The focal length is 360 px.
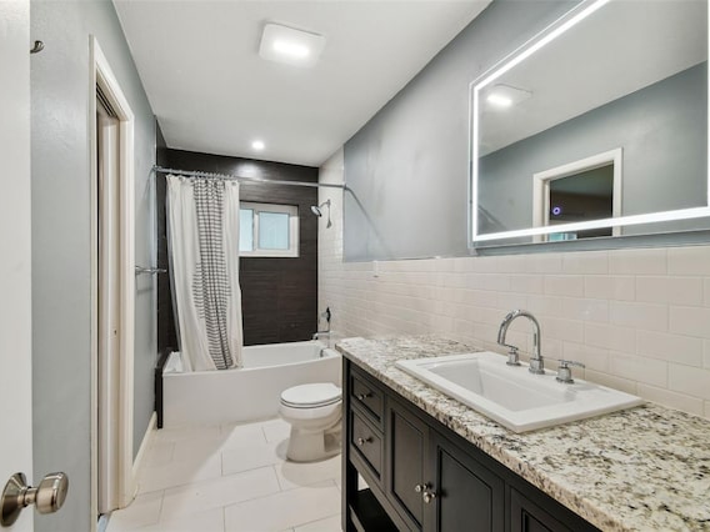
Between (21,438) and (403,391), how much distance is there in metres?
0.87

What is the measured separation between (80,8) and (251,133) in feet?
6.95

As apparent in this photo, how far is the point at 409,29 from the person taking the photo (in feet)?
6.14

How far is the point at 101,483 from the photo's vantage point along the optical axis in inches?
72.6

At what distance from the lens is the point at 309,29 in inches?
74.9

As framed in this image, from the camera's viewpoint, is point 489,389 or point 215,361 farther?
point 215,361

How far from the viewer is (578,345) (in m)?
1.22

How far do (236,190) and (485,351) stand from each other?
2575mm

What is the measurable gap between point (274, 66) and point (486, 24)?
1265 millimetres

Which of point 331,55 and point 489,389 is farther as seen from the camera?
point 331,55

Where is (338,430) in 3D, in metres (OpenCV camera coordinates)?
(-0.12, 1.22, 2.69)

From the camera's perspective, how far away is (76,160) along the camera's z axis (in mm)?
1259

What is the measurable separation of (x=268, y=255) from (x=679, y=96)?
3839 mm

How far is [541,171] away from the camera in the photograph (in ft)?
4.71

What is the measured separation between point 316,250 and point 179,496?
2899 mm

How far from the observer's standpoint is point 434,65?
6.96ft

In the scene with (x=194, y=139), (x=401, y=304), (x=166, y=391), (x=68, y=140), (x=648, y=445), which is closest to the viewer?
(x=648, y=445)

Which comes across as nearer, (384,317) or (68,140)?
(68,140)

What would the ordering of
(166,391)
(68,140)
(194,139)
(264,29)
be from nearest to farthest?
(68,140) < (264,29) < (166,391) < (194,139)

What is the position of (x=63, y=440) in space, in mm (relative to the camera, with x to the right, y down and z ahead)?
(-881, 528, 1119)

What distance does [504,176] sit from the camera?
5.29ft

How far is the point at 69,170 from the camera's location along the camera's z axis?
1195 mm

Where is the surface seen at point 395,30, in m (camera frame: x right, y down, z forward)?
(0.22, -1.23, 1.88)
